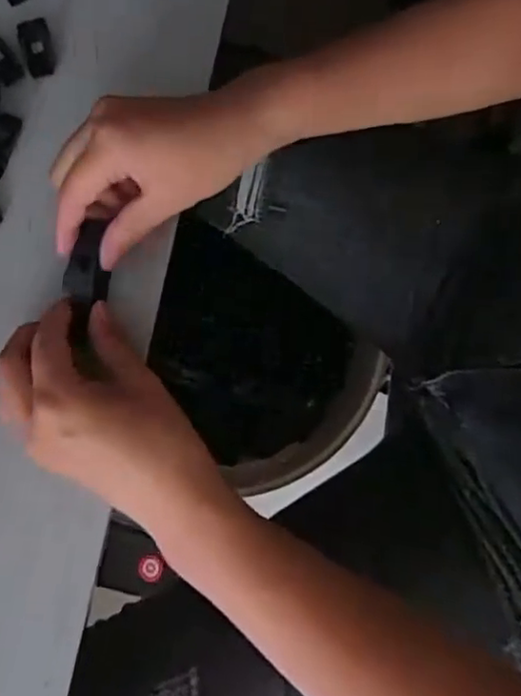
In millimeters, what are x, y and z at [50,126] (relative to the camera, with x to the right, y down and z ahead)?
(-132, -138, 340)

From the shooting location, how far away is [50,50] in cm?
34.1

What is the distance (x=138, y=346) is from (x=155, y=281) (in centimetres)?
3.8

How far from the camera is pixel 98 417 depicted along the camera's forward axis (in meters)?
0.28

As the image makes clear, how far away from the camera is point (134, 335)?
0.34m

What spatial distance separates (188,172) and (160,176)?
0.01m

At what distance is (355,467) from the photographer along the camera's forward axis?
544 millimetres

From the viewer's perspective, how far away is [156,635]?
1.466 feet

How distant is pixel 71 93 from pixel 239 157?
129 mm

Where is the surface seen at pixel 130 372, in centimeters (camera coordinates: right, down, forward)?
(-6.7, 1.0, 30.3)

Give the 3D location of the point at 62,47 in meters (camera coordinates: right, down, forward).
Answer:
(-0.127, -0.193, 0.343)

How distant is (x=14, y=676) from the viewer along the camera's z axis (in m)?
0.34

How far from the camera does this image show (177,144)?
284 mm

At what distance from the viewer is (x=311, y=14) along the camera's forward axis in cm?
72.5

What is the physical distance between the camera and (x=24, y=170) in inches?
13.28

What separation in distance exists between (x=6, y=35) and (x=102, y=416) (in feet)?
0.82
